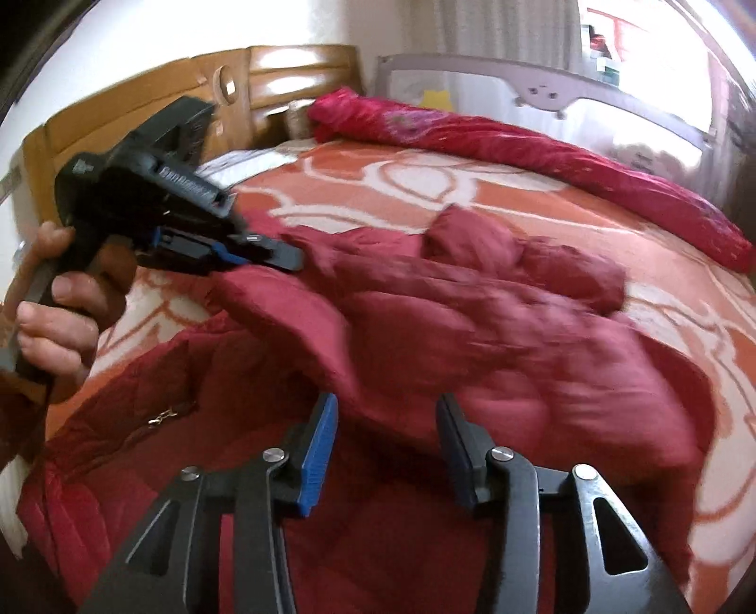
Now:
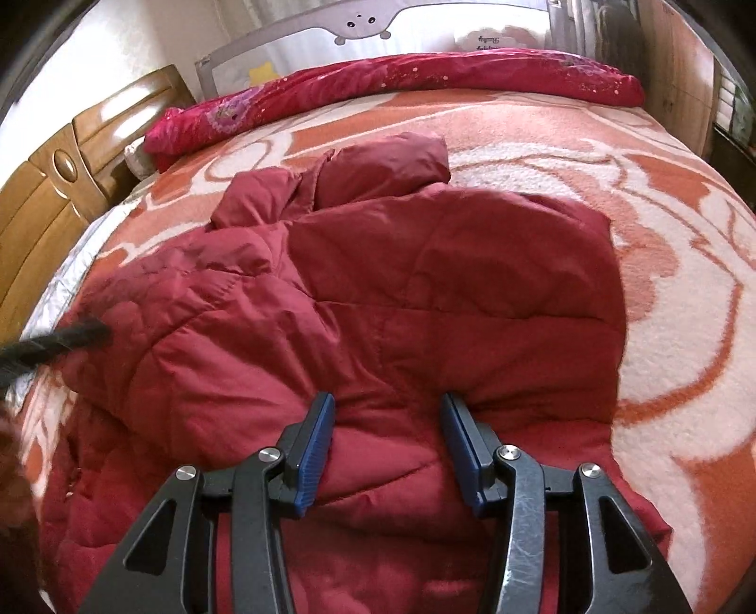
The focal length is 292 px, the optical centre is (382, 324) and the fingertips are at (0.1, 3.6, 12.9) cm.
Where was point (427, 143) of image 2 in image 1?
[621, 275]
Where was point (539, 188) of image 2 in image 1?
[670, 340]
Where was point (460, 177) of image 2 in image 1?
[624, 307]
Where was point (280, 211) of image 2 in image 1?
[509, 271]
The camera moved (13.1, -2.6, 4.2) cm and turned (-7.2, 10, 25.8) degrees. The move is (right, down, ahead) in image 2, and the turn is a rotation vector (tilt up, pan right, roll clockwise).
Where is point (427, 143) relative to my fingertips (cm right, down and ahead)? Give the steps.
In image 1: (621, 275)
Lens distortion: too large to triangulate
Depth by eye ≈ 22.8 cm
Right of the camera ≈ 4.1 cm
Down from the camera ≈ -16.6 cm
Offset = (right, down, depth) − fingertips = (4.1, -16.6, 22.8) − (0.1, 3.6, 12.9) = (4.0, -20.2, 9.9) cm
Between the fingers? no
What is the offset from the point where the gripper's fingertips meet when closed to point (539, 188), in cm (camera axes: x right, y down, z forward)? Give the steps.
In image 1: (670, 340)
Lens distortion: too large to triangulate
Depth by eye ≈ 24.3 cm
Right of the camera ≈ 16.1 cm
Down from the camera ≈ -14.0 cm
Offset = (right, down, depth) − fingertips = (16.1, -14.0, 24.3) − (0.1, 3.6, 12.9) = (16.0, -17.6, 11.4) cm
Between the fingers? no
